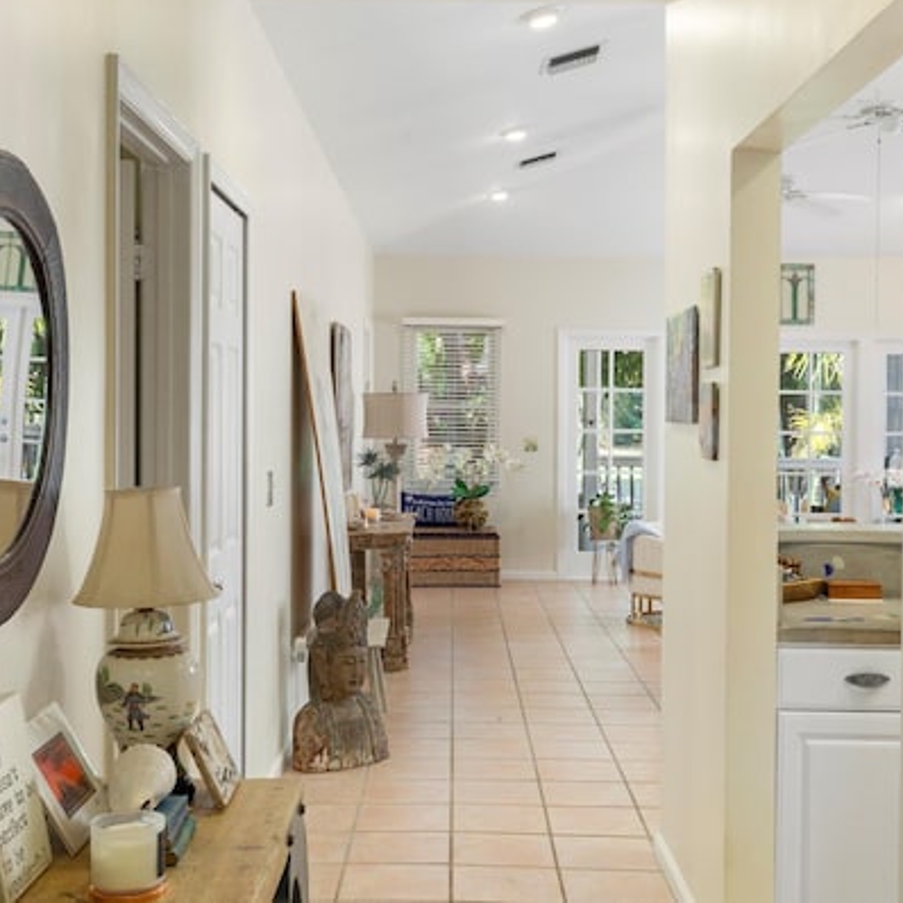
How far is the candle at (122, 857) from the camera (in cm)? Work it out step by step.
Opposite edges: (127, 813), (127, 895)
Physical size ≈ 11.2 cm
Apparent size = 895 − 813 = 82 px
Focal length ≈ 1190 px
Depth = focal length × physical size ÷ apparent size = 1190 × 11.2 ÷ 82 = 162.5 cm
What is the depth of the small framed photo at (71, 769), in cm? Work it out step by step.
Opposite edges: (40, 710), (88, 841)
Physical size ≈ 21.4 cm
Apparent size = √((88 − 40)² + (841 − 710)²) = 140 px
Depth = focal length × physical size ÷ apparent size = 1190 × 21.4 ÷ 140 = 181.9 cm
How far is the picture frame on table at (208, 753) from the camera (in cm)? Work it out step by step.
Opposite edges: (191, 718), (227, 807)
Physical size ≈ 16.8 cm
Apparent size = √((227 − 191)² + (807 − 718)²) = 96 px
Depth = focal length × physical size ÷ apparent size = 1190 × 16.8 ÷ 96 = 208.2 cm
